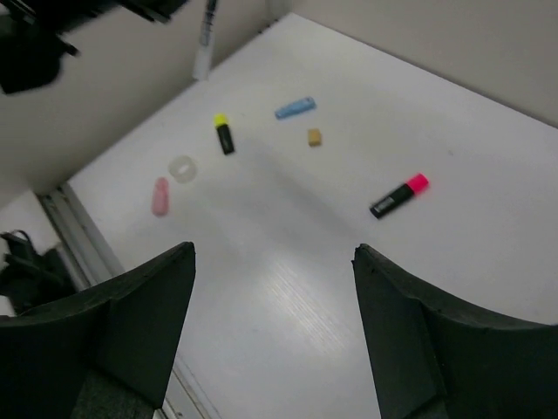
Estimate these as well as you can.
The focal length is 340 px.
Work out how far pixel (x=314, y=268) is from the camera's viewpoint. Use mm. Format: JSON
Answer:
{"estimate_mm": 540}
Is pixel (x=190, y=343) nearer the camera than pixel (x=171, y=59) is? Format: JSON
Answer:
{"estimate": true}
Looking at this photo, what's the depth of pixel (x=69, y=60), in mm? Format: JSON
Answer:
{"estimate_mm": 672}
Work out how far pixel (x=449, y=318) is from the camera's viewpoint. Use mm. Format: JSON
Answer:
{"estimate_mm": 70}
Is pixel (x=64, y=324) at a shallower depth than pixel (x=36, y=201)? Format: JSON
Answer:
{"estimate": true}
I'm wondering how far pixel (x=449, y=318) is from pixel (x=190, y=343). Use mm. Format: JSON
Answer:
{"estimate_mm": 520}
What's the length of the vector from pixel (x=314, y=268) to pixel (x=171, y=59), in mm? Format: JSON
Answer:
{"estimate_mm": 611}
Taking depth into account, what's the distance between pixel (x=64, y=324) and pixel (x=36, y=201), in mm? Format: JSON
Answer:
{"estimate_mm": 838}
